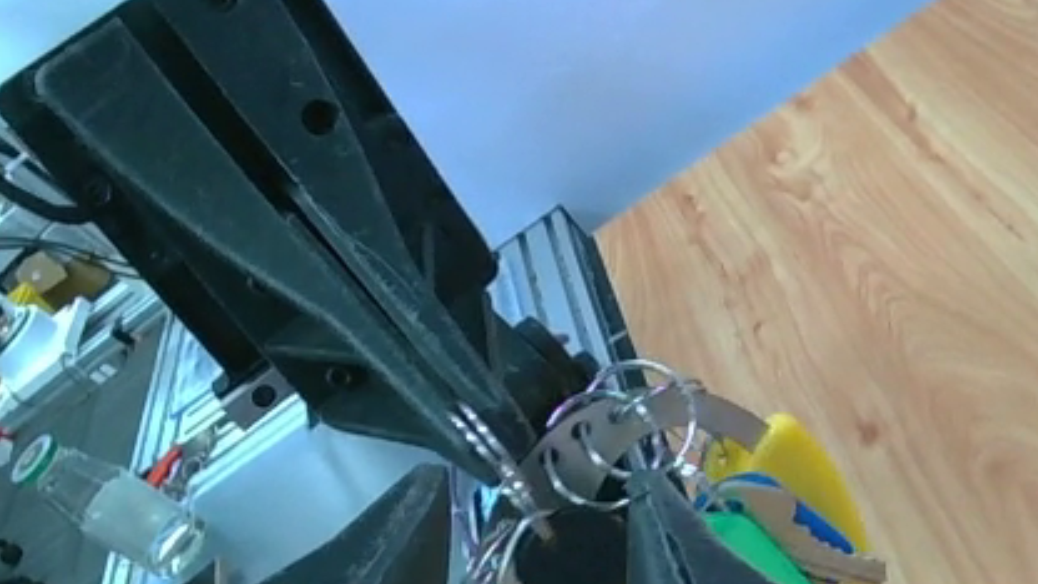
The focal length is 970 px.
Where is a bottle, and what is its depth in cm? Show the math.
Pixel: (118, 510)
Endpoints: (90, 538), (131, 472)
Size in the image = sqrt((131 - 90)^2 + (538 - 472)^2) = 78 px
Physical size ≈ 6.9 cm
Depth = focal length * physical size / size in the image = 970 * 6.9 / 78 = 85.8 cm
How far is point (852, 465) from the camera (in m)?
0.552
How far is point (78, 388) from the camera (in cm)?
137.6
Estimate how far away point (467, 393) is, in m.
0.179
